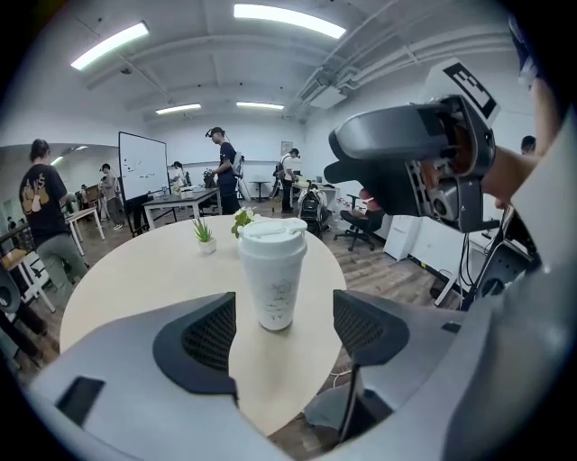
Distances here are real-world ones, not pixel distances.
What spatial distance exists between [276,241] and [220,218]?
77.3 cm

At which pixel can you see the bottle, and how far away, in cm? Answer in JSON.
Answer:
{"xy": [273, 293], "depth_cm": 16.0}

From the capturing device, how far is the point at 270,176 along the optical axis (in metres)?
4.66

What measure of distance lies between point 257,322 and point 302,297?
11.2 cm

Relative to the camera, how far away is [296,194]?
349.0cm

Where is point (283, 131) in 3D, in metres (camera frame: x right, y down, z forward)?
(-0.155, -3.446, 4.194)

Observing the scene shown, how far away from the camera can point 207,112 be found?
3.16 metres

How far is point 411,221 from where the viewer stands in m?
1.42

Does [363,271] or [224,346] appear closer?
[224,346]

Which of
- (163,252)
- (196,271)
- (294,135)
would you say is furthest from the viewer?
(294,135)

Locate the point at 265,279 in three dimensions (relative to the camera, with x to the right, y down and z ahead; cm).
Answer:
(-2.6, 5.9, 15.1)

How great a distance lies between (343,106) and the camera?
2.58 meters

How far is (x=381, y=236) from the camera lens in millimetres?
2148

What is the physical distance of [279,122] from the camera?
4.01 m

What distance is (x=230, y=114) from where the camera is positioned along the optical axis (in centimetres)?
350.9

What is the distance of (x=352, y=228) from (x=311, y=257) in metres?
1.97

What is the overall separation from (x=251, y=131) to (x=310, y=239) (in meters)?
4.93

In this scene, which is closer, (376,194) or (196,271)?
(376,194)
